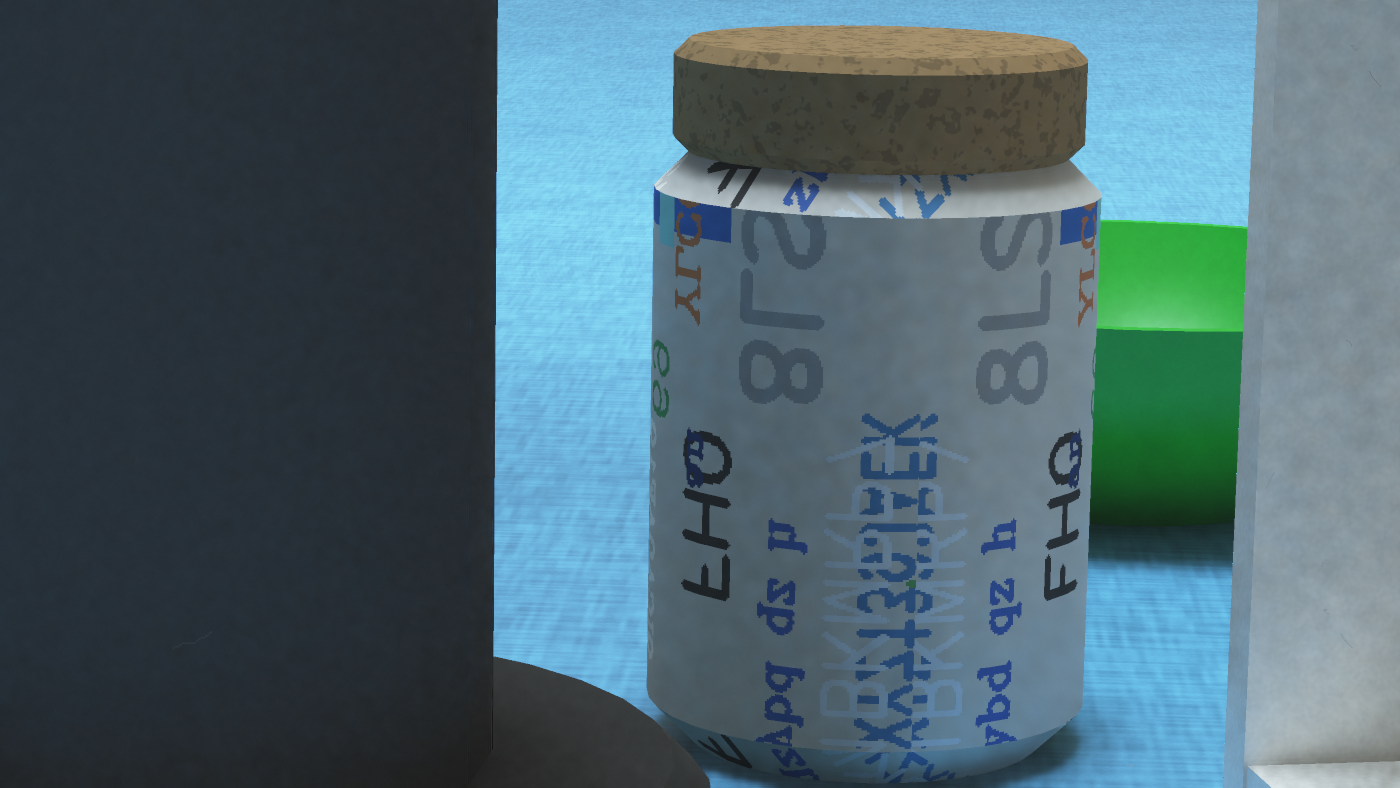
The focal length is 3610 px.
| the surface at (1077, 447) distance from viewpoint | 482 mm. |
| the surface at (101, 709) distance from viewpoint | 330 mm. |
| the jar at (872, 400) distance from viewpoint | 464 mm. |
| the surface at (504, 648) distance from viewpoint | 547 mm. |
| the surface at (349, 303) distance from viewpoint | 331 mm. |
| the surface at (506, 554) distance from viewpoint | 609 mm. |
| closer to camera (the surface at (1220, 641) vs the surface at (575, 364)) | The surface at (1220, 641). |
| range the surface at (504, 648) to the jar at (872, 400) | 104 mm. |
